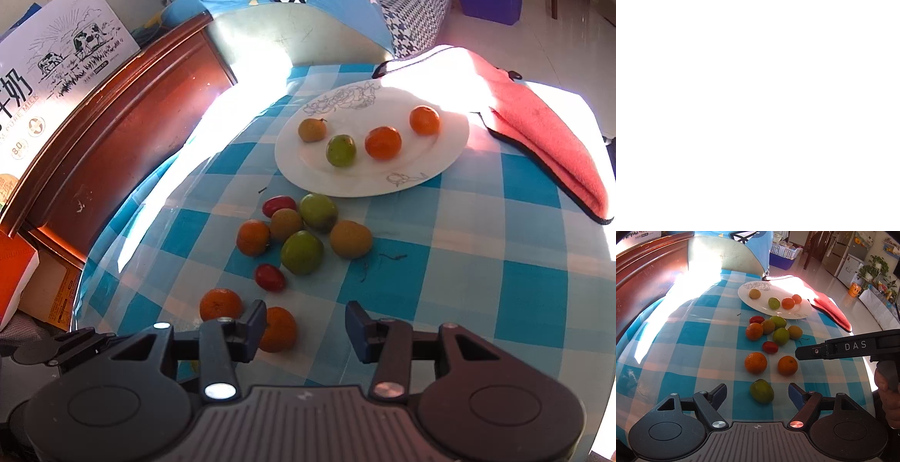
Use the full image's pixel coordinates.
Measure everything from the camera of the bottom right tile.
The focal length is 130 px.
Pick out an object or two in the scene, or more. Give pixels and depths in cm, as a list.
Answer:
- red fruit [770, 347]: 22.4 cm
- red cloth [830, 309]: 34.7 cm
- green fruit [761, 391]: 15.8 cm
- white plate [747, 289]: 34.1 cm
- table [696, 344]: 21.5 cm

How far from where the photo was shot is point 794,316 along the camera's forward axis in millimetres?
293

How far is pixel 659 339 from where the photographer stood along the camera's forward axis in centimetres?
20.6

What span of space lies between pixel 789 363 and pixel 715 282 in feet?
1.142

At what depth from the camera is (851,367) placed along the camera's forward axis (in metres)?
0.263

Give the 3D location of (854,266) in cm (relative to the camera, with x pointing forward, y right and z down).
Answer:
(168.0, 192.8, -174.0)

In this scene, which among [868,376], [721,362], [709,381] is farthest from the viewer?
[868,376]

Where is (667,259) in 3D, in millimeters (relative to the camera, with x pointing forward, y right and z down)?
(239, -264, -273)

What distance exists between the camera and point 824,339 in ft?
0.957

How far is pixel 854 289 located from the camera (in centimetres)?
168.8

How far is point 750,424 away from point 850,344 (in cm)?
10.8

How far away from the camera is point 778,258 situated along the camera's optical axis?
148.7cm

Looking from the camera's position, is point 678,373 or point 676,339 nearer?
point 678,373

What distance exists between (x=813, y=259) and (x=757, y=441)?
445.5cm

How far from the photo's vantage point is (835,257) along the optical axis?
2.149 metres

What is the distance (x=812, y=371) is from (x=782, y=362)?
73 millimetres

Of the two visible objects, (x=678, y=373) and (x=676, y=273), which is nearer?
(x=678, y=373)

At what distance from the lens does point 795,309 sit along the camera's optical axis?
0.326 m
